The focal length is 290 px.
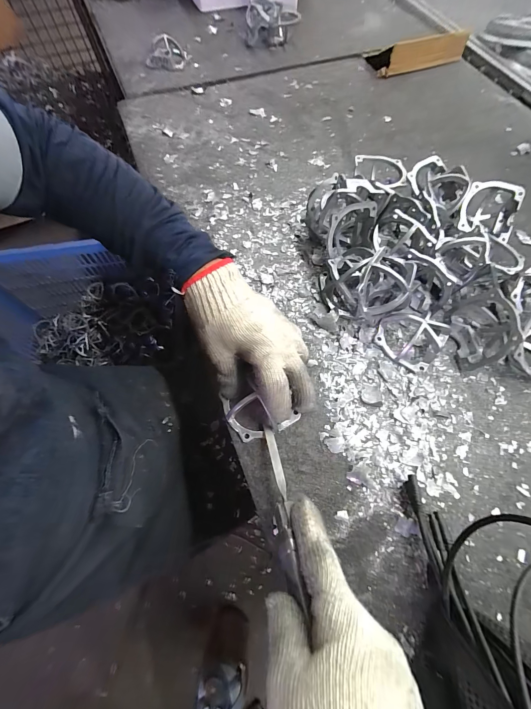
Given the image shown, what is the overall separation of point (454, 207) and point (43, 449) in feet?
1.987

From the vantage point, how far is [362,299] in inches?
14.38

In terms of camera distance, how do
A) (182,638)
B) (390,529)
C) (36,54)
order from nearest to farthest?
1. (390,529)
2. (182,638)
3. (36,54)

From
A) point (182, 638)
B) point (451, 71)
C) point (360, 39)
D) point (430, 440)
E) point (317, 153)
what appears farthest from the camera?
point (182, 638)

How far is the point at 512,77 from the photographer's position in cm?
67.7

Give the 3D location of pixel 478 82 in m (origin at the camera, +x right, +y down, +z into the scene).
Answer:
(0.493, -0.630, 0.674)

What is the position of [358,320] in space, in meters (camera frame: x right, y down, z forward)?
(0.129, -0.047, 0.401)

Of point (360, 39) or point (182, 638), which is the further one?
point (182, 638)

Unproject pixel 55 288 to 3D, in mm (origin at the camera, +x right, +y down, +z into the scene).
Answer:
(-768, -239, 1061)

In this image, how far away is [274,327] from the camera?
30.4cm

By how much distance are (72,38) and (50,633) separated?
2.656 m

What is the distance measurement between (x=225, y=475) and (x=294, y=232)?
44.8cm

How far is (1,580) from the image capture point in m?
0.215

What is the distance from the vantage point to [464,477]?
0.322m

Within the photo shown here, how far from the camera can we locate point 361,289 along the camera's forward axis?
35.7 centimetres

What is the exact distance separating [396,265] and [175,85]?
2.175 feet

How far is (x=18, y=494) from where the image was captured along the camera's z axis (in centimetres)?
22.9

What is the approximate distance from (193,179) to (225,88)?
1.027 ft

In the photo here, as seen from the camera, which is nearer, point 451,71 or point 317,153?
point 317,153

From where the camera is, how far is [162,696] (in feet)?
2.749

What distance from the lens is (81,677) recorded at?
818 mm

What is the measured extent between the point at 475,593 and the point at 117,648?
1.081 m

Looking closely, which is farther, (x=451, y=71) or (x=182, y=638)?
(x=182, y=638)
